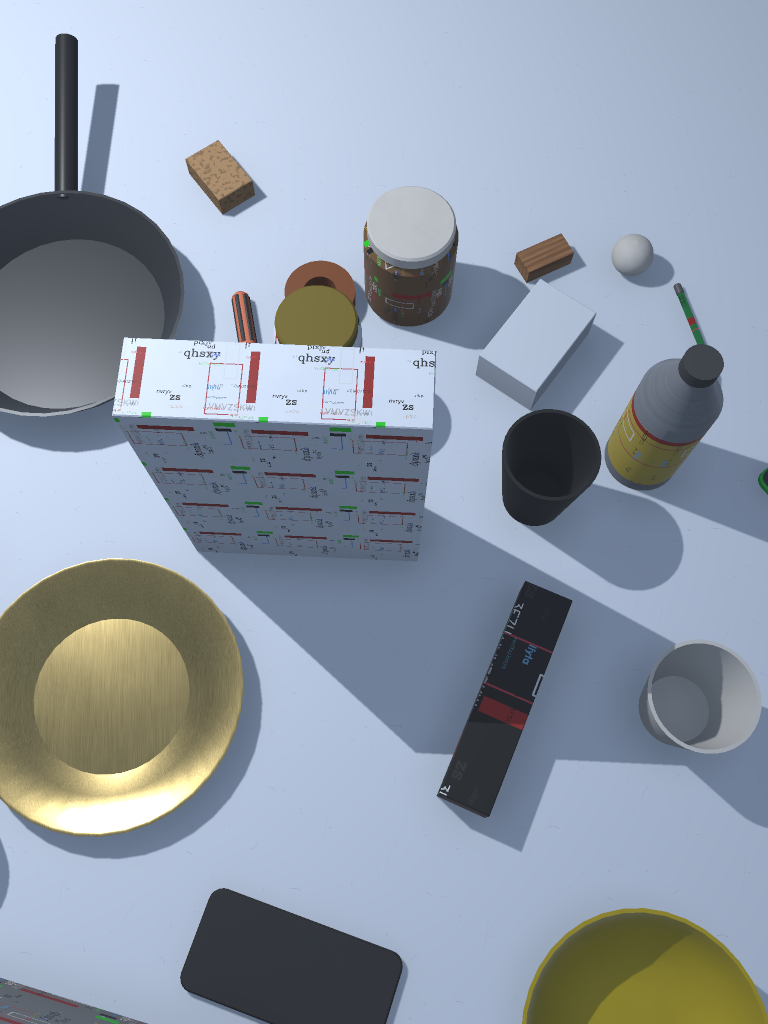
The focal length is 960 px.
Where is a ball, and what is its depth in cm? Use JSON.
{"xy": [632, 254], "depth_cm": 91.2}
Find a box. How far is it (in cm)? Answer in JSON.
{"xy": [284, 443], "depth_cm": 61.0}
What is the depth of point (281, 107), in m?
1.014
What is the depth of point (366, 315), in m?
0.931
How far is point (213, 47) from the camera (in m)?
1.040
